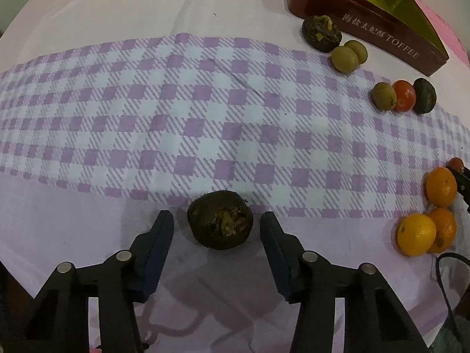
<question>For the dark brown wrinkled fruit located at (219, 218) to reach the dark brown dried fruit located at (320, 32), which vertical direction in the image does it need to move?</question>
<answer>up</answer>
<question>The dark brown wrinkled fruit located at (219, 218) stays where it is. Does the dark brown dried fruit located at (320, 32) need to be moved left or right to reach it?</question>
<answer>left</answer>
<question>Is the dark brown wrinkled fruit located at (219, 218) narrow enough to be grasped by fingers that can open only to 2.2 cm?</question>
<answer>No</answer>
